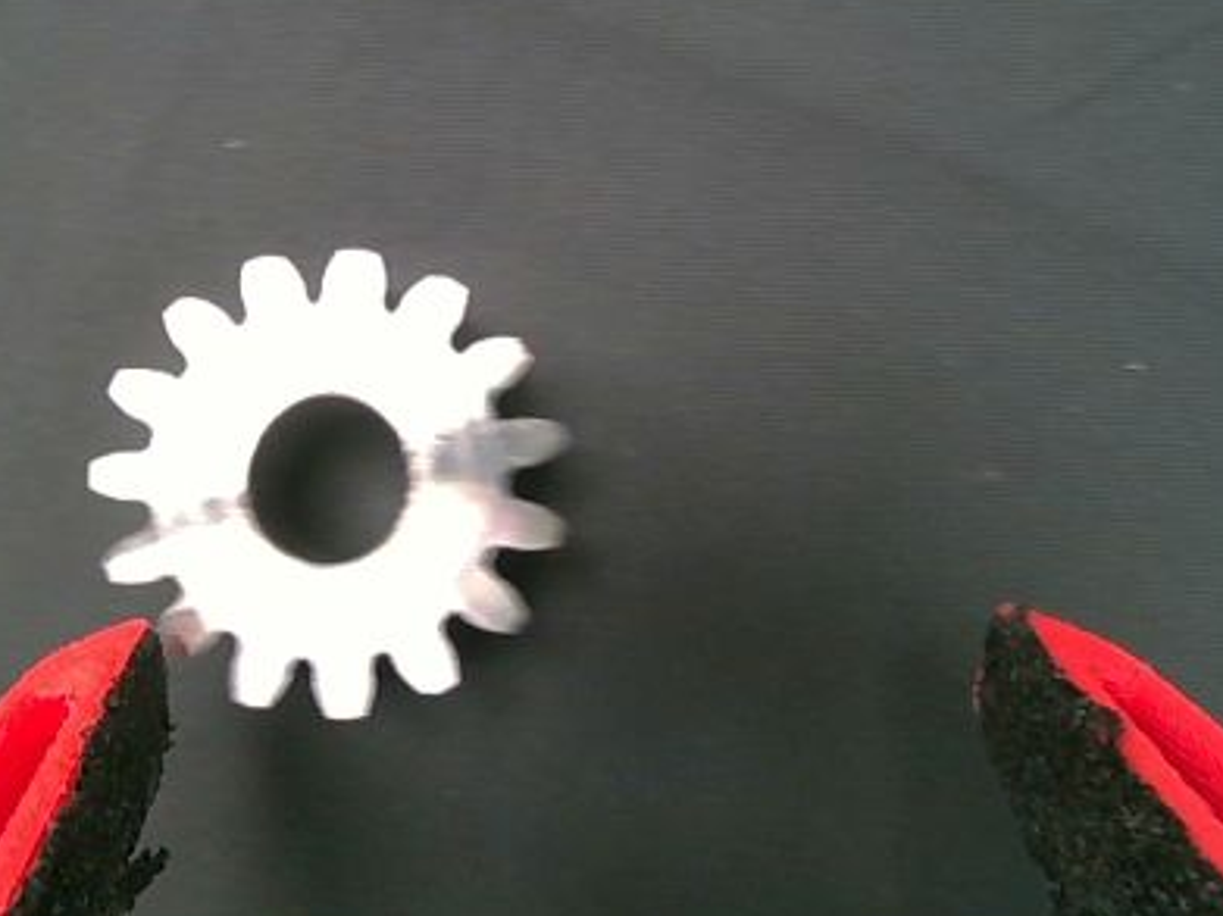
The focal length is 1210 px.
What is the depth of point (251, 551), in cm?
10.4
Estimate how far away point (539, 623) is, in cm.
12.9
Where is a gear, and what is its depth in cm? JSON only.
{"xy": [304, 348], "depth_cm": 10.7}
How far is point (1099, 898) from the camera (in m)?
0.08
